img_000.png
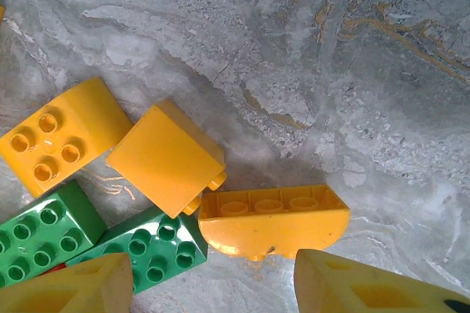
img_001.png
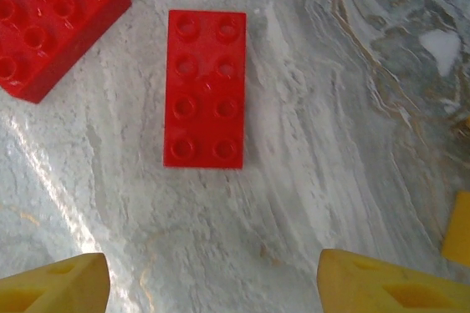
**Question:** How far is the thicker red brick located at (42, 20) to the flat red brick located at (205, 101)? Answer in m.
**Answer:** approx. 0.072 m

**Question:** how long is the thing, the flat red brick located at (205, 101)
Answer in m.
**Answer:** approx. 0.063 m

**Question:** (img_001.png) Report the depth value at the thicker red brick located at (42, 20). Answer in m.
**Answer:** approx. 0.128 m

